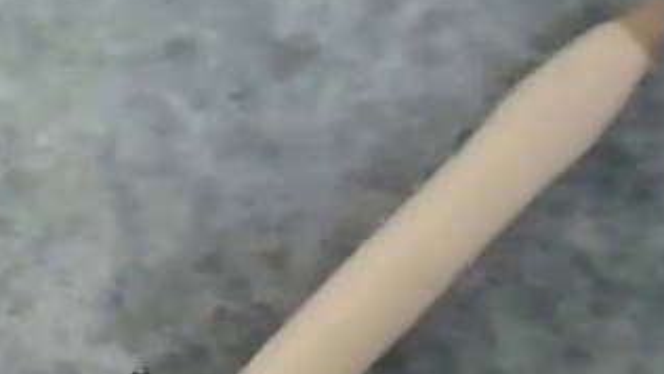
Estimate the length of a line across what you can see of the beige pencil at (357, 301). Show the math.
Real size ≈ 1.4 cm
Edge pixels: (331, 276), (396, 339)
Size in pixels = √((396 − 331)² + (339 − 276)²) = 91 px
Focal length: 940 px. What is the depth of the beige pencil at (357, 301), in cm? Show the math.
Distance = focal length × real size / size in pixels = 940 × 1.4 / 91 = 14.5 cm
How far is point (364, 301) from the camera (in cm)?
14.7
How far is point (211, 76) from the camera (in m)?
0.168
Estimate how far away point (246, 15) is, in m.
0.168
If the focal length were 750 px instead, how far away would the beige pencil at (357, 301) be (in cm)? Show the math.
Distance = focal length × real size / size in pixels = 750 × 1.4 / 91 = 11.5 cm
